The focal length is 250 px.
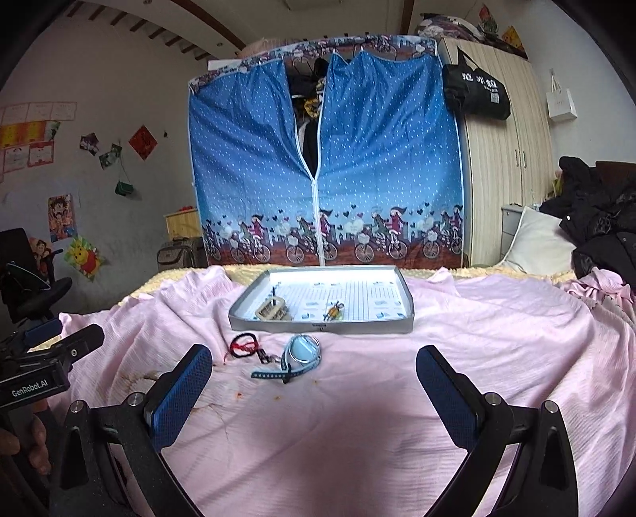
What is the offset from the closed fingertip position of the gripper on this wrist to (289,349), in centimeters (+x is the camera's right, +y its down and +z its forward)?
(-3.7, 7.2, 22.5)

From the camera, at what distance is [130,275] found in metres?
1.903

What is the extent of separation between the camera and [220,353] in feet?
1.267

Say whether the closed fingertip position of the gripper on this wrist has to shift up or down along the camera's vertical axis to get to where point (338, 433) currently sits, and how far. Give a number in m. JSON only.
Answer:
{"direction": "down", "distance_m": 0.123}

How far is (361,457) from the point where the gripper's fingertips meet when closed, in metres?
0.149

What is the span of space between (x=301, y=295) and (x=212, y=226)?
3.504 feet

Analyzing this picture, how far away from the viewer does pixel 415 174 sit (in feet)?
3.394

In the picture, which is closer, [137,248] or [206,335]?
[206,335]

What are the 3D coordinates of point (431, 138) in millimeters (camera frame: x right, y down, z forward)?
(571, -674, 957)

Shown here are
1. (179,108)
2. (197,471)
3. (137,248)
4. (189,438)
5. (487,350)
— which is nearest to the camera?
(197,471)

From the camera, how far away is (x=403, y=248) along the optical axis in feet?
3.860

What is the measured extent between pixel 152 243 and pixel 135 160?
941 mm

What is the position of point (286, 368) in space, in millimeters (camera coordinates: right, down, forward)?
(-38, 128, 325)

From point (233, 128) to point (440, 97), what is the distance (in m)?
1.148

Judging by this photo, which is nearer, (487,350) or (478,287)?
(487,350)

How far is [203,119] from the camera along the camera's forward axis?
3.860 ft

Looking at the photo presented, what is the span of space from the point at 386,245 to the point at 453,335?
0.879 metres

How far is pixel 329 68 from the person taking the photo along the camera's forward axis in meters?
0.942

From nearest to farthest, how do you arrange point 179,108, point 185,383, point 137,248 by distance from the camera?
point 185,383
point 137,248
point 179,108

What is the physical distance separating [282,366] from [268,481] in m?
0.184

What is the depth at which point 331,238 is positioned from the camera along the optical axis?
4.057 ft

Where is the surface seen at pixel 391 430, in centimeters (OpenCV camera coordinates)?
(8.0, 15.8, 20.7)

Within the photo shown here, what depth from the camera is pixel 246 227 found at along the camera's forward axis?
1.326m

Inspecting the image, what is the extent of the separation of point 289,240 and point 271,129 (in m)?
0.617

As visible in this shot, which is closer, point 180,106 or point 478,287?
point 478,287

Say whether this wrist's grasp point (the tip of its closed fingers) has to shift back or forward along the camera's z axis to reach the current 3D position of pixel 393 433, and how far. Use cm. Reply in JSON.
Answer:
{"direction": "forward", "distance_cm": 7.4}

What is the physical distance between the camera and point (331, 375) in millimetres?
320
